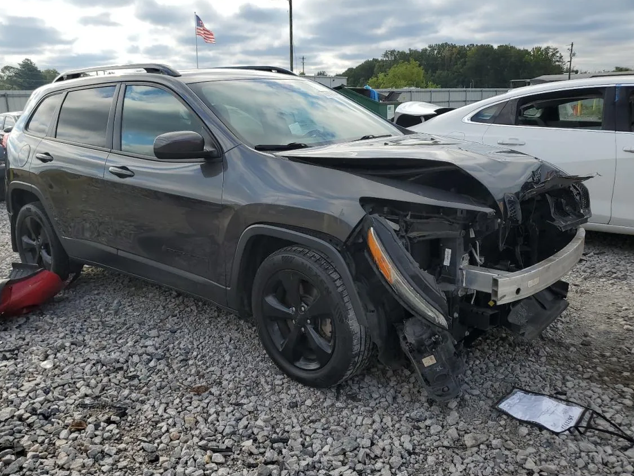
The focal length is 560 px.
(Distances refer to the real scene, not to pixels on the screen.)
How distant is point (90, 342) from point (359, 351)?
2076 millimetres

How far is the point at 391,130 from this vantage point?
163 inches

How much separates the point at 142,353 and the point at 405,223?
2.06 metres

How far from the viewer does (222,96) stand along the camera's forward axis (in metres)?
3.58

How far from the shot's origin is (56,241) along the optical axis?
4.67 metres

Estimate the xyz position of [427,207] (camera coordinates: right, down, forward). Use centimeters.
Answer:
(52, -15, 265)

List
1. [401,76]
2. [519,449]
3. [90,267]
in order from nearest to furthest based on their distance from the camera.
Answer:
1. [519,449]
2. [90,267]
3. [401,76]

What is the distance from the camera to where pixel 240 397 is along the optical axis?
3.15 meters

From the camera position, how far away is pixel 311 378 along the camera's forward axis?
10.0 ft

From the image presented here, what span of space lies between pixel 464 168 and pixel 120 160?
7.91ft

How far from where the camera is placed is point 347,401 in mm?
3068

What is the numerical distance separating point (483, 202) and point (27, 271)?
12.3 feet

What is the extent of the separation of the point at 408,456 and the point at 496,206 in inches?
49.1

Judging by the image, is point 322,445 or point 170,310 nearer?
point 322,445

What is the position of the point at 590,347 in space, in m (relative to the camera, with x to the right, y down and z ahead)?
(1.75, 0.71, 3.61)

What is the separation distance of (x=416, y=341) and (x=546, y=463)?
777mm

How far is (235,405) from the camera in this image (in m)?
3.08

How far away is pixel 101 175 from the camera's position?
3.97 m

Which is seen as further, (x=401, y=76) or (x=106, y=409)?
(x=401, y=76)

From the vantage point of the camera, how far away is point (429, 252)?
278 centimetres

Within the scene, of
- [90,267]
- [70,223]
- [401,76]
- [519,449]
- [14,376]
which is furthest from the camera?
[401,76]

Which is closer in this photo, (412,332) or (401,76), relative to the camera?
(412,332)

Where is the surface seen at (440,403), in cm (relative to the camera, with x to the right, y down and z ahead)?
(66, 89, 302)
